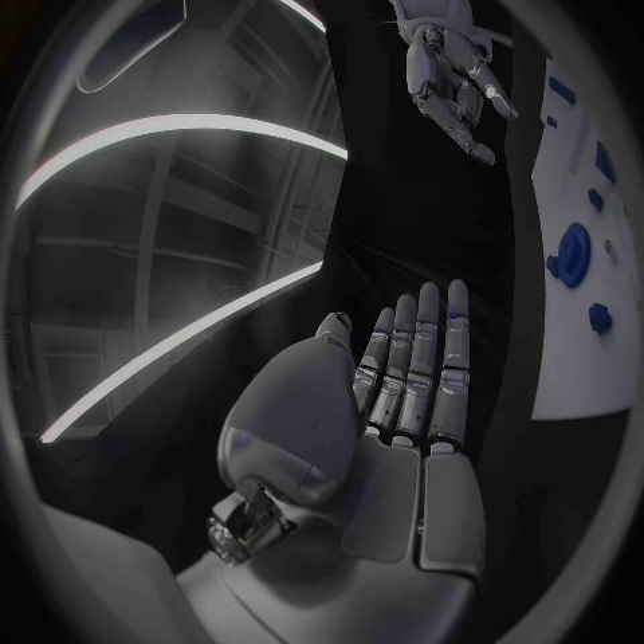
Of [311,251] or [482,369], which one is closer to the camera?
[482,369]

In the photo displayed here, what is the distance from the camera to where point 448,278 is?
975 mm

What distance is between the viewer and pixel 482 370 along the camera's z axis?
0.692 m

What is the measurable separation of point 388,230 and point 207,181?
1868 millimetres

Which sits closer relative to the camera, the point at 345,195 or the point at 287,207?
the point at 345,195

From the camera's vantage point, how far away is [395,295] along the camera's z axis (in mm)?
1030

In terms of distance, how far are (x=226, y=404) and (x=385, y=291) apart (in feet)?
3.174

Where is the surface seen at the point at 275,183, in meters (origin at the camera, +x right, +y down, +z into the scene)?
(-0.687, -1.560, 2.239)

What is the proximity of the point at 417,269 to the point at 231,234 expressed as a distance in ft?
6.734

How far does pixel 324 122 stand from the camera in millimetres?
2087

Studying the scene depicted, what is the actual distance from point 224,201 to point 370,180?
1.581m

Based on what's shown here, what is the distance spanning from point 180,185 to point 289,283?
1433 mm

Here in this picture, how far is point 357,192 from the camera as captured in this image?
1.337 metres

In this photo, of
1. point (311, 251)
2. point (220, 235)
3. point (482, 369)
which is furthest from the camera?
point (311, 251)

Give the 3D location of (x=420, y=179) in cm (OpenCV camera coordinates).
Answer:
(64.7, -78.1, 100.7)

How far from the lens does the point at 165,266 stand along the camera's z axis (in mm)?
1463

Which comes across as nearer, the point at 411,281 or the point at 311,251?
the point at 411,281

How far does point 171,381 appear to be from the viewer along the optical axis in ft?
1.915

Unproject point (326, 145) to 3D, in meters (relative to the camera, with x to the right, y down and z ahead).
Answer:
(0.016, -1.453, 1.557)

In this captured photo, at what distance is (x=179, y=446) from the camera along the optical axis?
457 millimetres

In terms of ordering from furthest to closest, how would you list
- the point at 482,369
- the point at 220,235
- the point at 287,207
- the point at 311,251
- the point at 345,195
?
1. the point at 311,251
2. the point at 287,207
3. the point at 220,235
4. the point at 345,195
5. the point at 482,369

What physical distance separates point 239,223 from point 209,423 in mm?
2028

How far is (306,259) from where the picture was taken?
3.101 m
